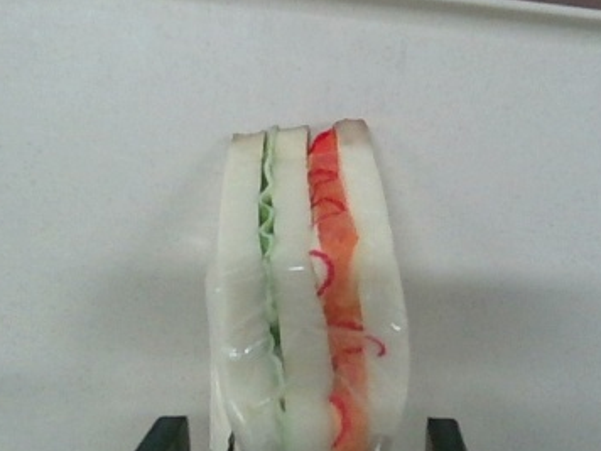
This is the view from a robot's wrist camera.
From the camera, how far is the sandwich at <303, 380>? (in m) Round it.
~0.15 m
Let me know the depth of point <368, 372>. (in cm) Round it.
~16 cm
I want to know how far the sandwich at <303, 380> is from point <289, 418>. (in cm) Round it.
~1 cm
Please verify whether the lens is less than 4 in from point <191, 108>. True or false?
false
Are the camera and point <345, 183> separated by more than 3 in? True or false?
true
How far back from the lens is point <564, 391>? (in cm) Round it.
~24 cm
